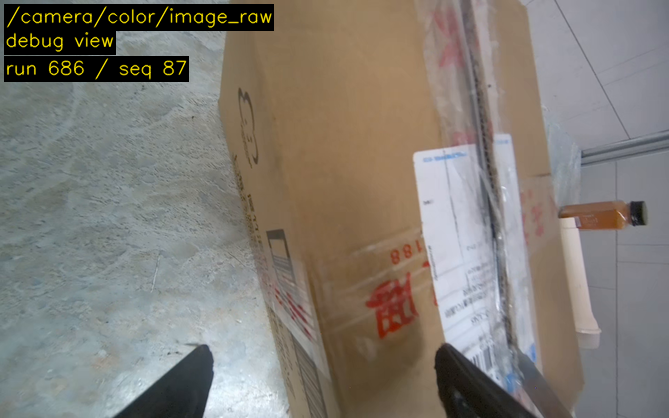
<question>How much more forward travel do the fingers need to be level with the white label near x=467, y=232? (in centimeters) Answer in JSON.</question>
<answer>{"value_cm": 4}</answer>
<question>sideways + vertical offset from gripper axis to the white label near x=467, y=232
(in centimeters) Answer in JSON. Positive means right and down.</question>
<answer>{"right_cm": 7, "down_cm": -3}</answer>
